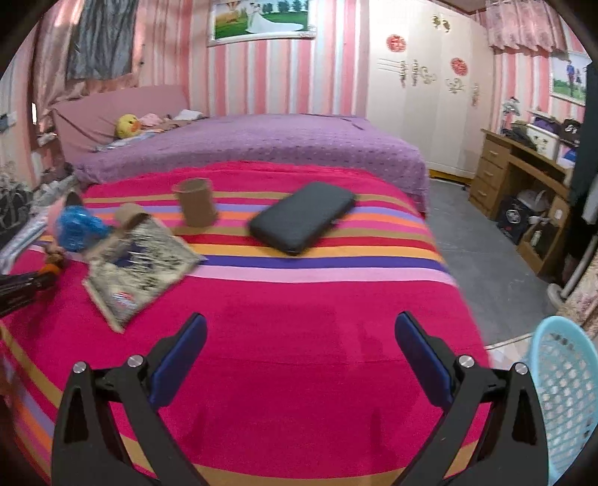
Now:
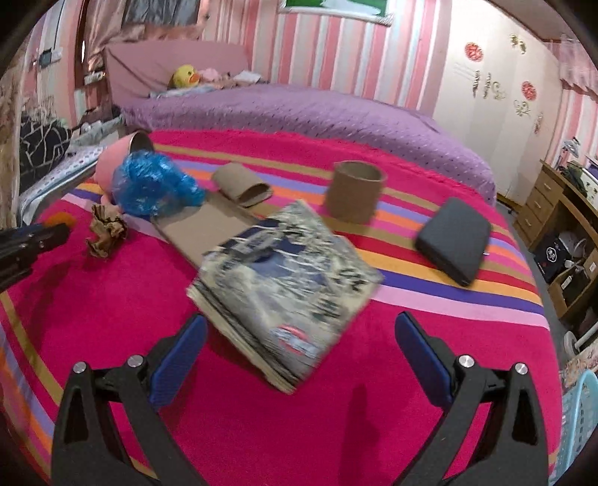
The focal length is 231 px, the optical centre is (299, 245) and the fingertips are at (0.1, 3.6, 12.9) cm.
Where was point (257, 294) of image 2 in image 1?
[110, 277]
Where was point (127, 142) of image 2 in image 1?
[62, 201]
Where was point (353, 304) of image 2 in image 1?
[167, 278]
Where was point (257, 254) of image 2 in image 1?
[117, 255]
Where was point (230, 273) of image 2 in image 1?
[101, 268]
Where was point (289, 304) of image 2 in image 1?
[127, 281]
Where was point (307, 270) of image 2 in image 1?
[143, 261]
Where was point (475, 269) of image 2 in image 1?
[308, 238]
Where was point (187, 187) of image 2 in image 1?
[96, 225]
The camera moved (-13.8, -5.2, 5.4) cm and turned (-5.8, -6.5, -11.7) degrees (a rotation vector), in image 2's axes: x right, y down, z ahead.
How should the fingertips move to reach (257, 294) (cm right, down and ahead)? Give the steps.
Match in image 1: (110, 277)
Lens distortion: too large to triangulate
Depth by eye: about 13.4 cm
Right of the camera: about -2.6 cm
Down from the camera: about 3.0 cm
Offset = (right, down, depth) - fingertips = (-2.6, 3.0, 13.4) - (0.1, 3.6, 12.9) = (-2.7, -0.6, 0.5) cm
Is that point where the fingertips would close? maybe
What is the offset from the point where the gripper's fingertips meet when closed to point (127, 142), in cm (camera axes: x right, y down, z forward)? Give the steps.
Match in image 1: (62, 201)
Lens distortion: too large to triangulate
Depth by eye: about 18.5 cm
Right of the camera: about -19.3 cm
Down from the camera: about -11.5 cm
Offset = (right, down, depth) - fingertips = (-19.3, -11.5, 18.5) - (0.1, 3.6, 12.9) = (-19.4, -15.1, 5.6) cm
Is that point where the fingertips would close? no
